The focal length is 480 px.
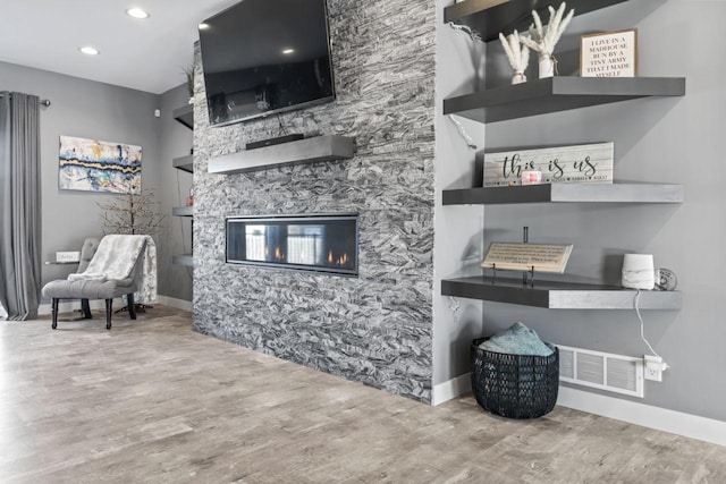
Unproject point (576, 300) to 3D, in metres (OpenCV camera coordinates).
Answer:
(0.91, 0.25, 2.04)

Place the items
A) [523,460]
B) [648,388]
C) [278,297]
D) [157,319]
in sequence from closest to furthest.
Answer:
1. [523,460]
2. [648,388]
3. [278,297]
4. [157,319]

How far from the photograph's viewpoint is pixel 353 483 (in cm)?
164

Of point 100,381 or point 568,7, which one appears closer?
point 568,7

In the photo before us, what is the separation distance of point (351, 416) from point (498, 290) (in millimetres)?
901

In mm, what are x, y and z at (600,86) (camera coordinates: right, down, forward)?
(994, -650, 2004)

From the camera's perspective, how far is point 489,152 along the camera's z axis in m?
2.63

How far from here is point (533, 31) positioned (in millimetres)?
2201

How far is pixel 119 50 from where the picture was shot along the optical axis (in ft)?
14.1

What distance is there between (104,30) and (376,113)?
2688mm

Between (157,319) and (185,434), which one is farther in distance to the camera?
(157,319)

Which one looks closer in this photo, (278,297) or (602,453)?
(602,453)

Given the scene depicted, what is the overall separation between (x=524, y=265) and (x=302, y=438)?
50.5 inches

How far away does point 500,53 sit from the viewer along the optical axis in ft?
8.52

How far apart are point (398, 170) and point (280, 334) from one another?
1.44 m

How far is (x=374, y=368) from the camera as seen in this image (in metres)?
2.61

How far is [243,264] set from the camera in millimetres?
3596

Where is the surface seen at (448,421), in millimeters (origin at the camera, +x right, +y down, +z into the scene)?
(388, 812, 2172)

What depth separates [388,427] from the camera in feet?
6.88

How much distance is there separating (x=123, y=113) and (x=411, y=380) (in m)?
4.74

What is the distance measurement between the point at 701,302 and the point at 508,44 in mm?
1425

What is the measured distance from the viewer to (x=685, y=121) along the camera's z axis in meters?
2.02

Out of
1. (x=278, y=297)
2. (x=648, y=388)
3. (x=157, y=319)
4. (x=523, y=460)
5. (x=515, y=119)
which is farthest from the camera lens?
(x=157, y=319)
